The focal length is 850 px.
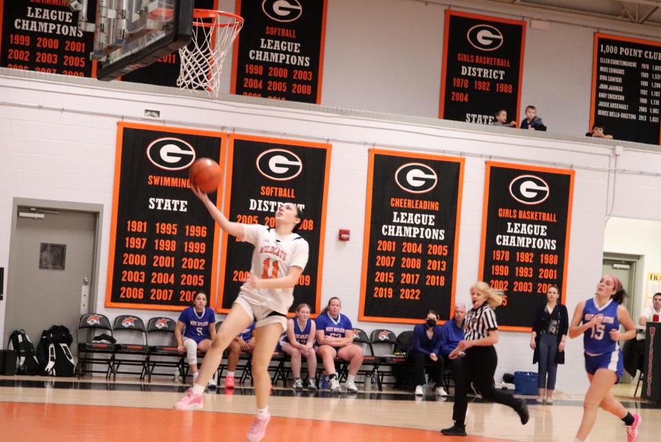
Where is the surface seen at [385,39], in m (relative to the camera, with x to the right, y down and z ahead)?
(1.02, -3.36, 15.81)

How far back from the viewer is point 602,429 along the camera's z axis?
936 cm

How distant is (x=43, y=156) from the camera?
452 inches

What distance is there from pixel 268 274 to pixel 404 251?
6649 millimetres

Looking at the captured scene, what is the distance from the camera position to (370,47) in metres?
15.7

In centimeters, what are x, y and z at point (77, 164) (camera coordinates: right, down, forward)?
(-345, -77, 1162)

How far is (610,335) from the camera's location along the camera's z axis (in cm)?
722

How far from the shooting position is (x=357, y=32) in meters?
15.6

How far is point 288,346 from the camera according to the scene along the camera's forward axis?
38.4 ft

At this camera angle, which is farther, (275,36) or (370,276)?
(275,36)

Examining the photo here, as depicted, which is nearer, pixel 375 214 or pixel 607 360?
pixel 607 360

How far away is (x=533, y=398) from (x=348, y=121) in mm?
4881

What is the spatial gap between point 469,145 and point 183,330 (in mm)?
5204

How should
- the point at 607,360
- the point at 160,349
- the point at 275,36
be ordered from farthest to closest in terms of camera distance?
the point at 275,36, the point at 160,349, the point at 607,360

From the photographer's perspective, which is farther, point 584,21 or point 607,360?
point 584,21

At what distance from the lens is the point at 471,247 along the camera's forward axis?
43.3 ft

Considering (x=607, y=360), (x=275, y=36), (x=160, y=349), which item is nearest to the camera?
(x=607, y=360)

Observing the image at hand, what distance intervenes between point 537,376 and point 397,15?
281 inches

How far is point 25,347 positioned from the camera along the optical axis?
11133 mm

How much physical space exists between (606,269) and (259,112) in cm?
738

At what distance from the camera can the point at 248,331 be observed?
11609 millimetres

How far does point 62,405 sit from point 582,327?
494cm

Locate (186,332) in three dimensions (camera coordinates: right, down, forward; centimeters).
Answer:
(-195, 151, 1152)
